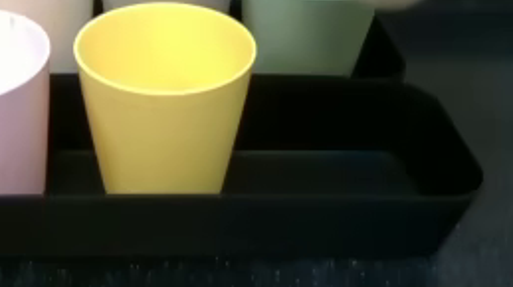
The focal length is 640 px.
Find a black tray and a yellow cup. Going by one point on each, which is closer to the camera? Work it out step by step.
Black tray: at (375, 208), depth ≈ 27.7 cm
Yellow cup: at (165, 54), depth ≈ 31.1 cm
Comparison: 27.7 < 31.1
Answer: black tray
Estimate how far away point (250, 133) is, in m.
0.355
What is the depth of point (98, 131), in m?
0.281
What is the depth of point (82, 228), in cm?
28.1
